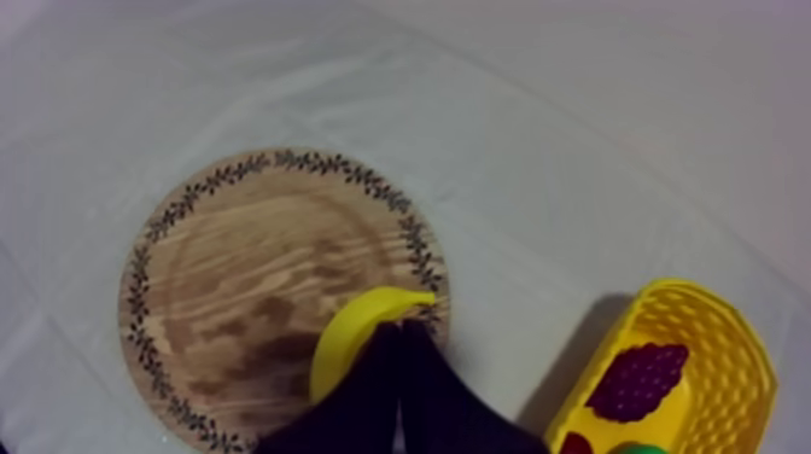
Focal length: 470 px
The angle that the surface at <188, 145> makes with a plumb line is 90 deg.
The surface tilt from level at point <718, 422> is 75 deg.
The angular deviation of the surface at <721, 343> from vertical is 5 deg.
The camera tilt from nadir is 26 deg.
